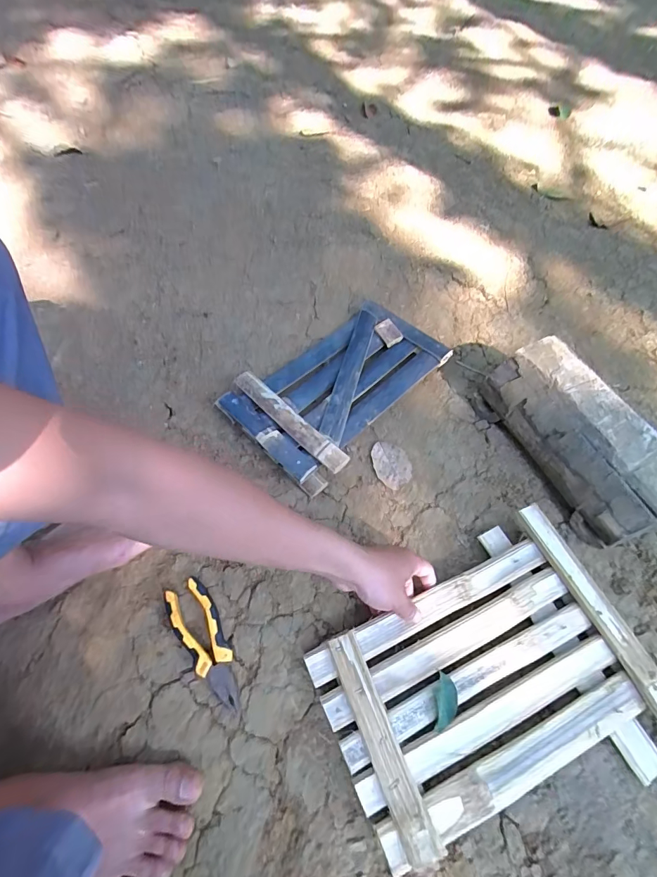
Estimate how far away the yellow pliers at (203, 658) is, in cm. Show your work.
Edges: (175, 592), (234, 710)
True span across the line of sight ≈ 15.1 cm
Span in pixels = sqrt((234 - 175)^2 + (710 - 592)^2) = 132 px
Focal length ≈ 410 px
Distance from the camera = focal length * true span / span in pixels = 410 * 15.1 / 132 = 46.9 cm
